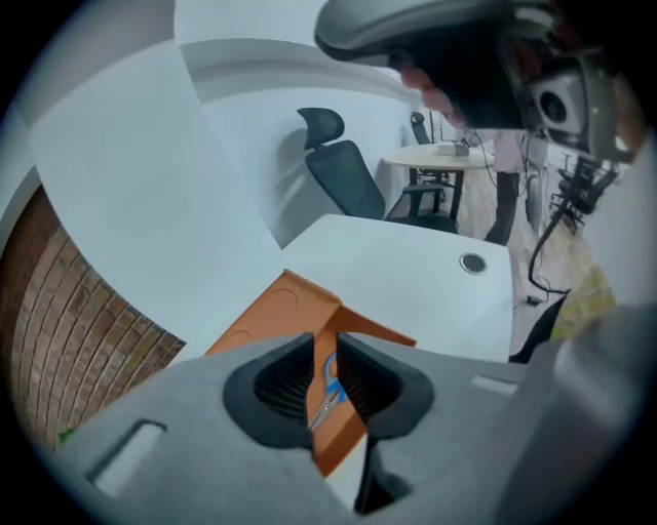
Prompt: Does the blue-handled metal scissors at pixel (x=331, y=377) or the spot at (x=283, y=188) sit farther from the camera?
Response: It would be the spot at (x=283, y=188).

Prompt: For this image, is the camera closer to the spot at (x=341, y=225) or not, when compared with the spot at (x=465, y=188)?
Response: yes

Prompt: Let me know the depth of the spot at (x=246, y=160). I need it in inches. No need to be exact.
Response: Close to 19 inches.

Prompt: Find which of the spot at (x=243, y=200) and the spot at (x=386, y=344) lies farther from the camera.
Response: I'd go with the spot at (x=243, y=200).

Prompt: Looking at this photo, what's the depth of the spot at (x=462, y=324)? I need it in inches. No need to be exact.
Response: 8 inches, roughly.

